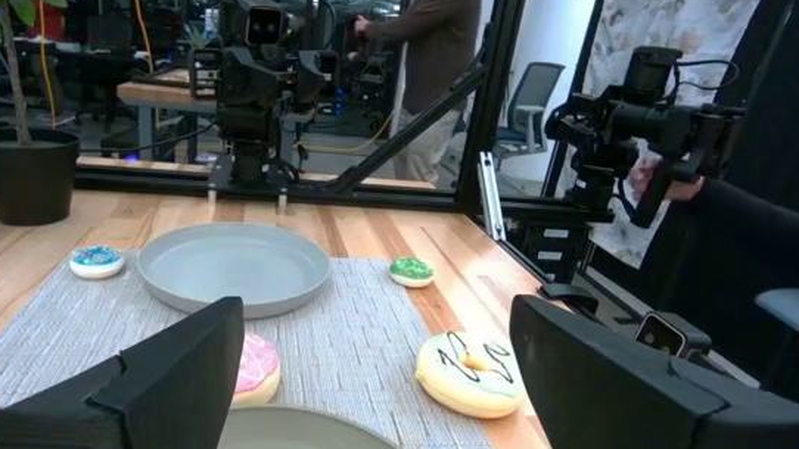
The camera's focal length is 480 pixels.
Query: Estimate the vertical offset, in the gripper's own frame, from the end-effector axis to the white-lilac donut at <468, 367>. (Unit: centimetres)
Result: Move the gripper 15.8 cm down.
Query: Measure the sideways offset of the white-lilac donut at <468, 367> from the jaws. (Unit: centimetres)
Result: Roughly 8.7 cm right.
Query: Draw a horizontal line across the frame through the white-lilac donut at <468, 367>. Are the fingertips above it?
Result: Yes.
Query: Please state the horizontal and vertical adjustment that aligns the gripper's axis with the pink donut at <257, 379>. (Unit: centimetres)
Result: Shift 6.5 cm left and 14.2 cm down.
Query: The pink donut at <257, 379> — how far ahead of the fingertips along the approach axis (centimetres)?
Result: Looks like 17.2 cm.
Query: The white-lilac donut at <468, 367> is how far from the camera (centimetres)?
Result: That's 35.9 cm.
